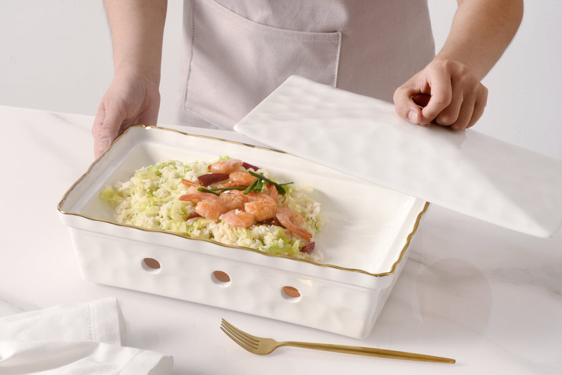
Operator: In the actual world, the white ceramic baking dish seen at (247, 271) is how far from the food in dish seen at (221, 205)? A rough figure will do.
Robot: around 9 cm
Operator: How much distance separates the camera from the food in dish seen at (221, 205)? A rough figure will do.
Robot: around 86 cm
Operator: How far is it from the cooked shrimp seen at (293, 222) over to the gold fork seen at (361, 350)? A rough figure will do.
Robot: around 15 cm
